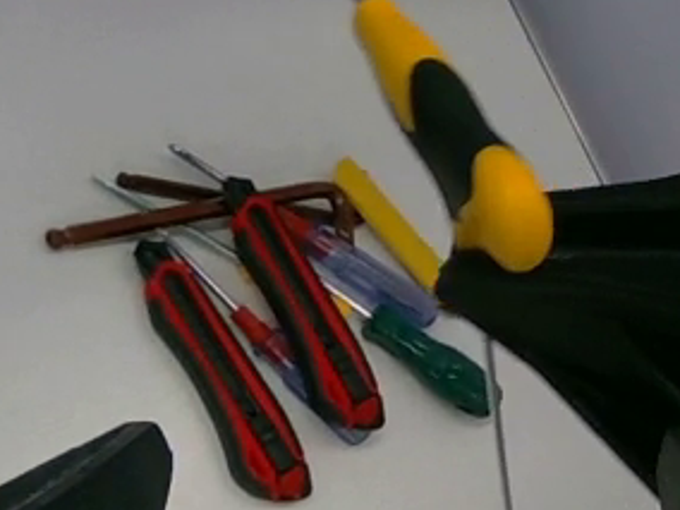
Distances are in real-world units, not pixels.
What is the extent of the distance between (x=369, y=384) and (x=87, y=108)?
217 mm

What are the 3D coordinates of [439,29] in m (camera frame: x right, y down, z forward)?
(0.075, -0.166, 0.707)

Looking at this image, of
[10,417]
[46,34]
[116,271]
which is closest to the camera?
[10,417]

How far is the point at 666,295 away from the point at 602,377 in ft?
0.091

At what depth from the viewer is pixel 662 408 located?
179 mm

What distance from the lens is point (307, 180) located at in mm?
596

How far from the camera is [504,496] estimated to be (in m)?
0.578

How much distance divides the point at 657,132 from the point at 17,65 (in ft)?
1.561

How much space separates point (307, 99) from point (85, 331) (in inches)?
8.62

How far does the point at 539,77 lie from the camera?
0.745 m

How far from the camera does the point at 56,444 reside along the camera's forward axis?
0.464 m

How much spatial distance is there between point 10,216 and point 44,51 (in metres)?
0.102

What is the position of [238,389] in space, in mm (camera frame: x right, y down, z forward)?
(-53, 72, 502)

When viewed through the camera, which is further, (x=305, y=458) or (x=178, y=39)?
(x=178, y=39)

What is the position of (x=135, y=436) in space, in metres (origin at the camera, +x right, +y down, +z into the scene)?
(-0.030, 0.027, 0.141)

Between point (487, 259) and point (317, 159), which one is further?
point (317, 159)

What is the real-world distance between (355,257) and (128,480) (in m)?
0.442

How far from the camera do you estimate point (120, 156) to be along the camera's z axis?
541mm

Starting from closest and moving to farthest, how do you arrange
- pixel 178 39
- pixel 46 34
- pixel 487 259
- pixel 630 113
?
pixel 487 259 < pixel 46 34 < pixel 178 39 < pixel 630 113

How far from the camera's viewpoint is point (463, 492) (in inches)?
22.23

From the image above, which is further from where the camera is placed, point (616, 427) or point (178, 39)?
point (178, 39)

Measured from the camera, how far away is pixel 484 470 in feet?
1.898

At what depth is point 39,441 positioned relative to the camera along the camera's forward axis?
46.1cm
